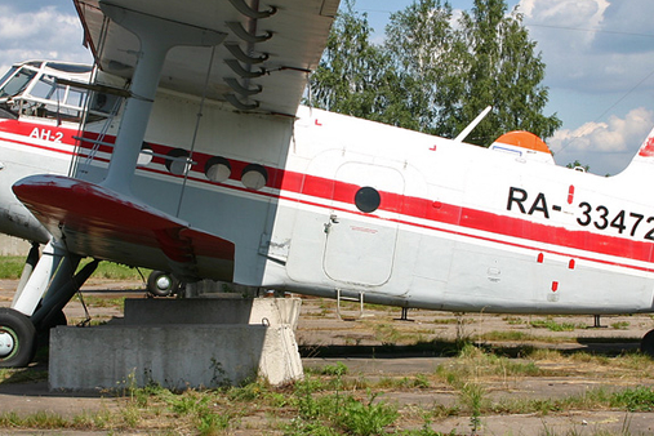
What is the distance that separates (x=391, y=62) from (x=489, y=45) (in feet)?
17.1

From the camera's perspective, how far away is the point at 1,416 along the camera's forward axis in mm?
6269

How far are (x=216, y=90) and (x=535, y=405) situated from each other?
5178 mm

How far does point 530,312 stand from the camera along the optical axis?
1074 cm

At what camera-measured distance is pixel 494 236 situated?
34.1 ft

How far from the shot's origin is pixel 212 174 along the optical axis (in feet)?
32.2

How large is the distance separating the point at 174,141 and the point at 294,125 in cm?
149

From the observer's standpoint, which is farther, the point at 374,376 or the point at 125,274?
the point at 125,274

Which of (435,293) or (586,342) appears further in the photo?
(586,342)

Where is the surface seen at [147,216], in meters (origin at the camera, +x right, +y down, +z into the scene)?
(-1.59, -0.02, 7.19)

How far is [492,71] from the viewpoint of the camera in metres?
41.5

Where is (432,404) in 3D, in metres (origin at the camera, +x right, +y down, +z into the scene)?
(0.94, 1.65, 7.18)

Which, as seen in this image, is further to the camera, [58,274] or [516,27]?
[516,27]

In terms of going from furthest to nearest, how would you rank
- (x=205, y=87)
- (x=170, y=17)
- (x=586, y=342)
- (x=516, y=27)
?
(x=516, y=27) > (x=586, y=342) > (x=205, y=87) > (x=170, y=17)

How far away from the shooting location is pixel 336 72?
139 feet

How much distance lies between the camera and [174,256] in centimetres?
870

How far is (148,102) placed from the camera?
8.01m

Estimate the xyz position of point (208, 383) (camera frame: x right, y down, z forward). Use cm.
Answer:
(-116, 162, 792)

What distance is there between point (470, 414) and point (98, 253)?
4.67 metres

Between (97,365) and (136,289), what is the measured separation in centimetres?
1506

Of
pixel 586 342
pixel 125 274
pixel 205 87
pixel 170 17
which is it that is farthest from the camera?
pixel 125 274

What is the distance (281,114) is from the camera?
9.98m

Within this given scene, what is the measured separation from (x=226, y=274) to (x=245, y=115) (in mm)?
2006
